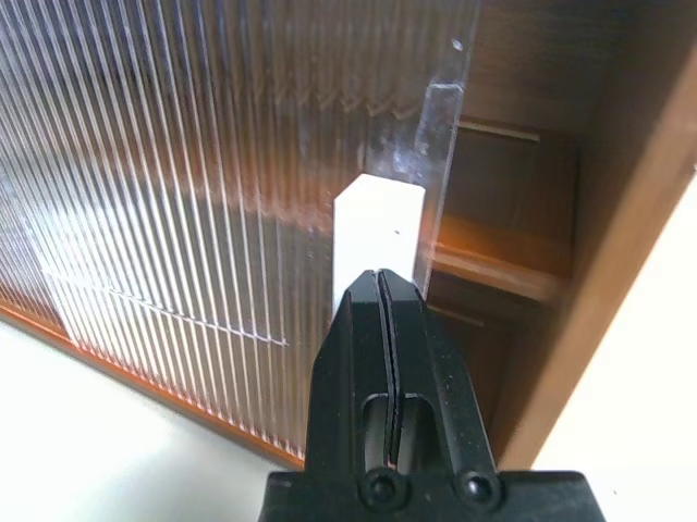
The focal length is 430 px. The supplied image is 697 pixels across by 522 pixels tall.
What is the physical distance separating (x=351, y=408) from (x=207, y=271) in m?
0.15

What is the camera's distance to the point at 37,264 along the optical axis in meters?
0.27

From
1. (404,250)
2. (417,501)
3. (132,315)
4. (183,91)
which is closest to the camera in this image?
(417,501)

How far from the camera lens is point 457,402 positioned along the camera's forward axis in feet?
0.23

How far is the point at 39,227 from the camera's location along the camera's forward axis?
24.7cm

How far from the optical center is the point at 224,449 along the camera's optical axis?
258mm

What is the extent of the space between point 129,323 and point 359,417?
0.743 feet

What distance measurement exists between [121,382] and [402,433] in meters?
0.28

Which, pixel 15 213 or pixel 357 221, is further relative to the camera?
pixel 15 213

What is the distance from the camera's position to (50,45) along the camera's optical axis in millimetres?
173

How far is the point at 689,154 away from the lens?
97 mm

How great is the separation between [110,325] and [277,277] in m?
0.14

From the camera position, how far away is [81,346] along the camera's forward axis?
0.30 metres

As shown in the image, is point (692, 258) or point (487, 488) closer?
point (487, 488)

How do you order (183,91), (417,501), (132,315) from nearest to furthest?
(417,501), (183,91), (132,315)

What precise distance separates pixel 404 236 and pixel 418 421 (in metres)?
0.05

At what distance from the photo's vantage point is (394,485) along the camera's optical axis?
0.06 meters

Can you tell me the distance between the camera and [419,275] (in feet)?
0.38

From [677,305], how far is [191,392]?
249 millimetres

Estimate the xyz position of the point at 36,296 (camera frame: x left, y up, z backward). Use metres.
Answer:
(0.209, -0.024, -0.289)

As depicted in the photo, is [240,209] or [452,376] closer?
[452,376]

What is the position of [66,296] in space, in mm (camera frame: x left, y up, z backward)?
(176, -23, -271)

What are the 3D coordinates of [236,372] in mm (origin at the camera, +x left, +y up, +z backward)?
(58, -62, -236)
